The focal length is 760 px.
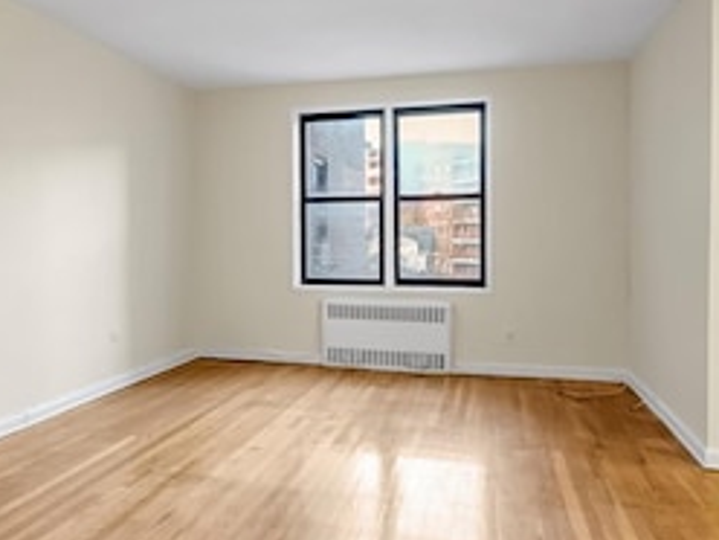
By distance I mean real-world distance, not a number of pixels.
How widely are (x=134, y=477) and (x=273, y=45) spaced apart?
10.7 ft

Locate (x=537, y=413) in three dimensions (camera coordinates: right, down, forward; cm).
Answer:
(109, 92, 530)

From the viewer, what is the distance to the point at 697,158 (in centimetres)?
443

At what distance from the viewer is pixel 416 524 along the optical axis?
10.5 ft

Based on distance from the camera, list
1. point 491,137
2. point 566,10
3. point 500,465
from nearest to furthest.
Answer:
point 500,465 → point 566,10 → point 491,137

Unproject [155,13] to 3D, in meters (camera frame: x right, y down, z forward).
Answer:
(-1.30, -1.61, 4.54)

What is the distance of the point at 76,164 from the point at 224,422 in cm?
201

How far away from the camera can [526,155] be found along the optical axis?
6.64 m

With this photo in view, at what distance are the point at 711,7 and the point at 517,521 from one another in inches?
107

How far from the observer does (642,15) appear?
5.18m

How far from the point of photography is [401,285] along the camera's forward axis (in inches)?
273

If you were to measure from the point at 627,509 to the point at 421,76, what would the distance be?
422cm

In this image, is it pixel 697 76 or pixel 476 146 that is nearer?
pixel 697 76

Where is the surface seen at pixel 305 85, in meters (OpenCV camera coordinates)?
(-0.54, -1.69, 6.89)

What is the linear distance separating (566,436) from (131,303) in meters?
3.26

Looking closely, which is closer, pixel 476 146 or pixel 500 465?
pixel 500 465

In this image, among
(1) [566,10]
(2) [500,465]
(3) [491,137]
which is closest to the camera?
(2) [500,465]

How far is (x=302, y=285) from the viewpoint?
701 centimetres

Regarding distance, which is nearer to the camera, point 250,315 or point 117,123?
point 117,123

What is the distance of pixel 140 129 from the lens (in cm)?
590

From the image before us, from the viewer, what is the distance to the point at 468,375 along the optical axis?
21.7 feet

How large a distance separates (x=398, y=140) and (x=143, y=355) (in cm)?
294

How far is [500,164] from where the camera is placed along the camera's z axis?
263 inches
